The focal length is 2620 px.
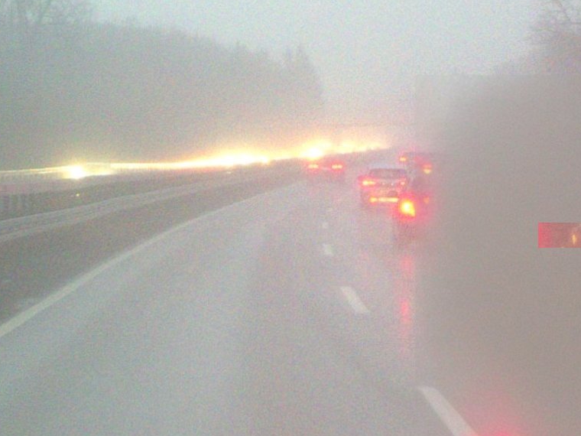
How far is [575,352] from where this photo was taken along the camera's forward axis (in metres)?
21.6

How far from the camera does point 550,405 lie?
70.5 ft

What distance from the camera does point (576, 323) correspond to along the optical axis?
21.6 metres

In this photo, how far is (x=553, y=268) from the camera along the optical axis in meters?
21.6

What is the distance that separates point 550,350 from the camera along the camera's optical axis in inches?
850

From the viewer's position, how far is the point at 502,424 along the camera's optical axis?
2170 cm

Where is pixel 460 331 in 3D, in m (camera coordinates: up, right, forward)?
(-0.93, 1.40, 21.64)

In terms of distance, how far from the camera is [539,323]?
21.6 meters

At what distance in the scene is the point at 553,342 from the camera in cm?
2165

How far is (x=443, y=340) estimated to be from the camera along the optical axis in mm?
21632

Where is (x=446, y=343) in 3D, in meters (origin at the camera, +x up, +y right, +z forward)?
(-1.03, 1.29, 21.78)
